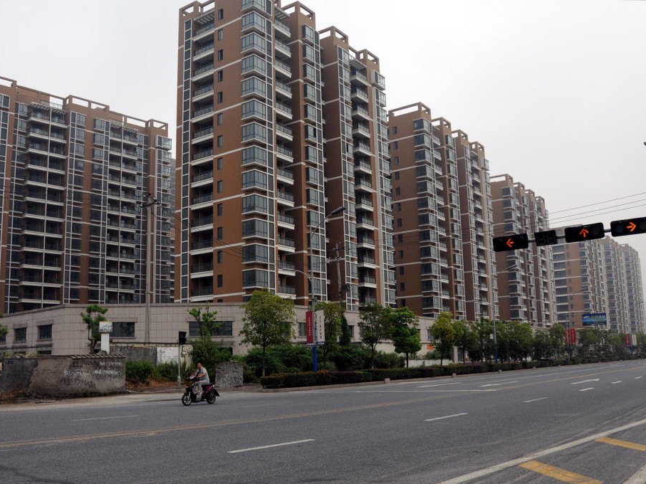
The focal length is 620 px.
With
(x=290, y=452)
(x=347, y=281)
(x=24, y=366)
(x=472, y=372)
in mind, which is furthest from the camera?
(x=347, y=281)

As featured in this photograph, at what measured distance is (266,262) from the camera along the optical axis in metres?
64.5

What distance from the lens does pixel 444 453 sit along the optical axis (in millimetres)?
10395

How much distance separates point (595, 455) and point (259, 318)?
3427cm

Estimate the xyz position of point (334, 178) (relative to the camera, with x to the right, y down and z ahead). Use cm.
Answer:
(144, -810, 7849)

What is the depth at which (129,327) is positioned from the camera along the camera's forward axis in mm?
56001

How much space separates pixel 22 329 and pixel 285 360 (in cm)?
3121

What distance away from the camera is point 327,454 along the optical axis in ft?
33.6

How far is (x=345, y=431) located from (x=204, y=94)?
63.8 metres

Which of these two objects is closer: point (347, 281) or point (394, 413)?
point (394, 413)

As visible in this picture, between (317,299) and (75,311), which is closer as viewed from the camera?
(75,311)

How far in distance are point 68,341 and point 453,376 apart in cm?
3439

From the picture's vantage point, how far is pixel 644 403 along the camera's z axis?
19.8 meters

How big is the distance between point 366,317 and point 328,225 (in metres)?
23.6

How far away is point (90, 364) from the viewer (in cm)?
3013

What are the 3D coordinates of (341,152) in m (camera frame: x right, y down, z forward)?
(2.35, -11.39, 78.70)

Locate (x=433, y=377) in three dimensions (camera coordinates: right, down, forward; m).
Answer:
(9.23, 11.36, 51.92)

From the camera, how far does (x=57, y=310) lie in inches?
2225

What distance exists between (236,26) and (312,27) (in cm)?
1206

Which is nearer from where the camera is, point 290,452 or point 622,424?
point 290,452

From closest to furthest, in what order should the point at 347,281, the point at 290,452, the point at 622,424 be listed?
the point at 290,452 → the point at 622,424 → the point at 347,281

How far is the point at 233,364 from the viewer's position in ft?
129

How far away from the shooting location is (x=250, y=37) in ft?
225
